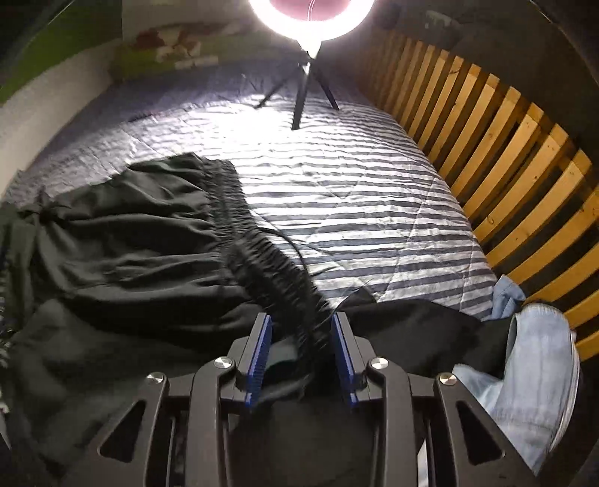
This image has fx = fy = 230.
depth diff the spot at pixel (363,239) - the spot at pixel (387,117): -231 millimetres
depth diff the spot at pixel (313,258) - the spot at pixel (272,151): -97 millimetres
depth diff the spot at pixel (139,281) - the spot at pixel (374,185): -152 millimetres
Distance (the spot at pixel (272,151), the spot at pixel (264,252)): 228 millimetres
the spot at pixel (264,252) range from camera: 207 millimetres
